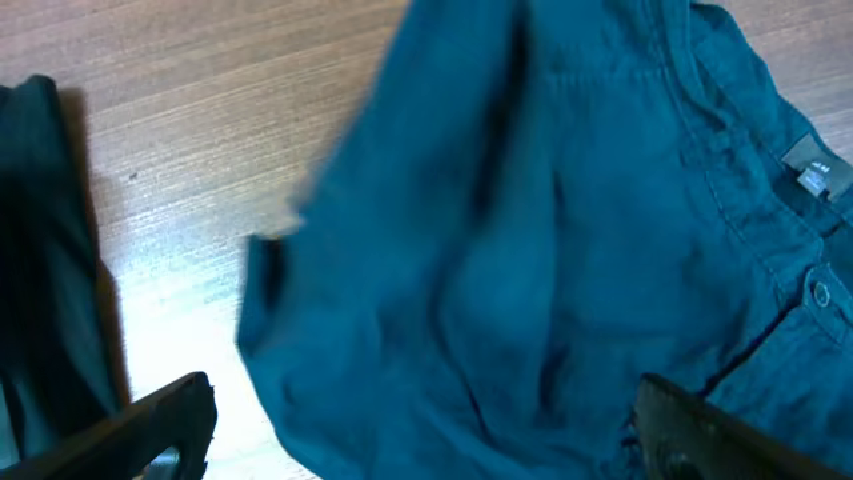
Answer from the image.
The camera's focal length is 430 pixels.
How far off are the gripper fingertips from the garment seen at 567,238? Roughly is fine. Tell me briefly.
Looks like 20 cm.
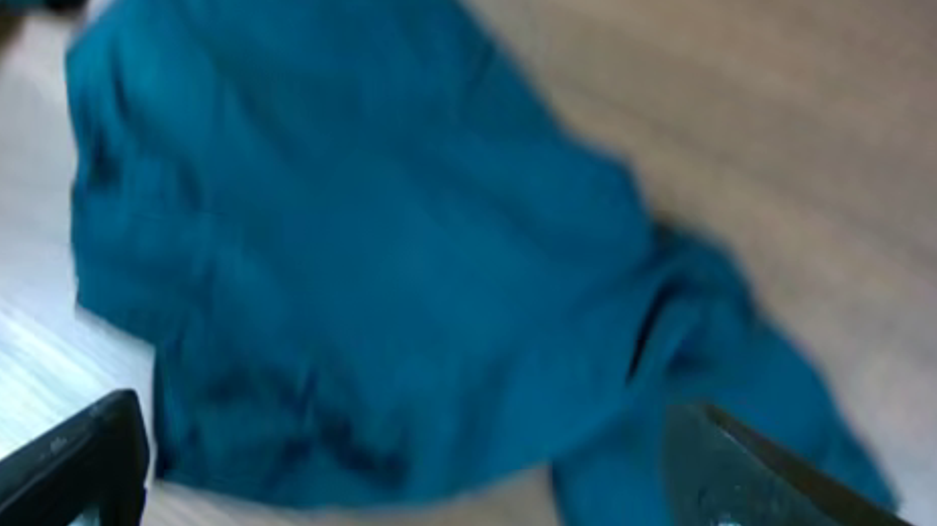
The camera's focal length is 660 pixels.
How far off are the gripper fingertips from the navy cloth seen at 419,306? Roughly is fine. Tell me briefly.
Looks like 25 cm.
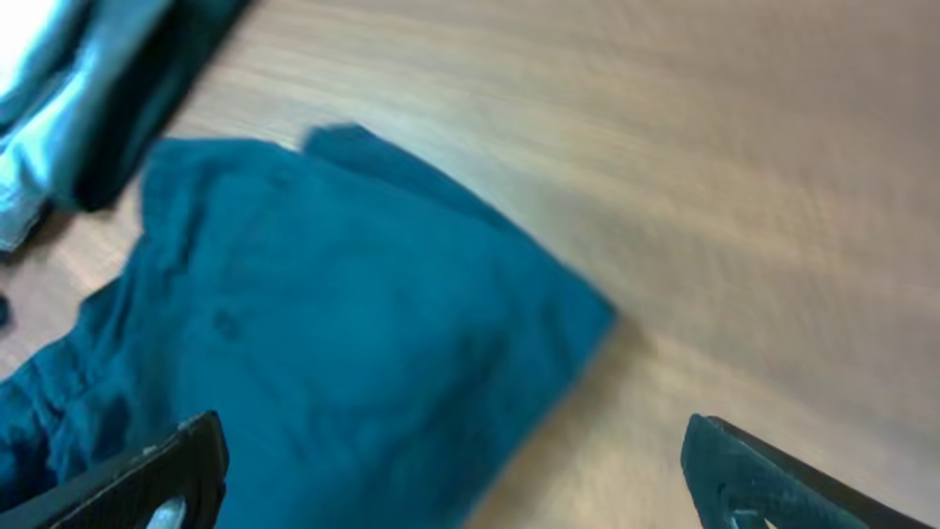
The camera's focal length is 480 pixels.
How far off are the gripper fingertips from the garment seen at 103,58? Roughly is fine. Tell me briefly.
Looks like 42 cm.
